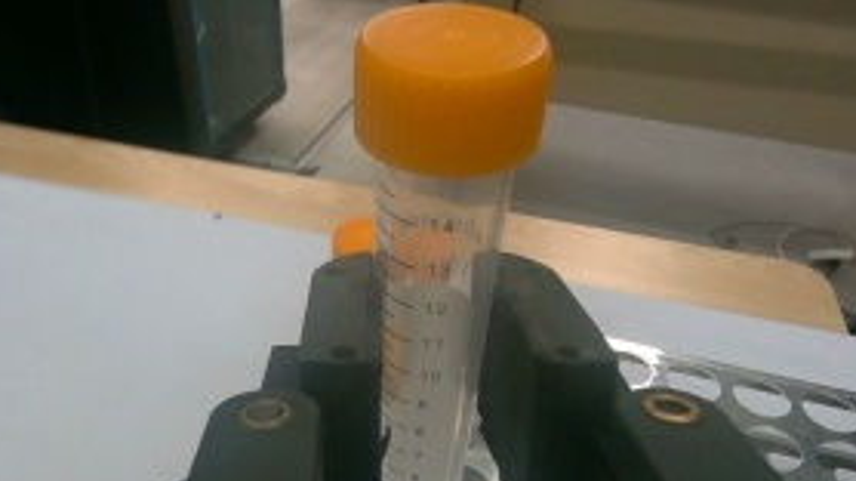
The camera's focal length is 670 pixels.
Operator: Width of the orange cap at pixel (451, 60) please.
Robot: I'd put it at 2 cm.
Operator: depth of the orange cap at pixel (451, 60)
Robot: About 6 cm.
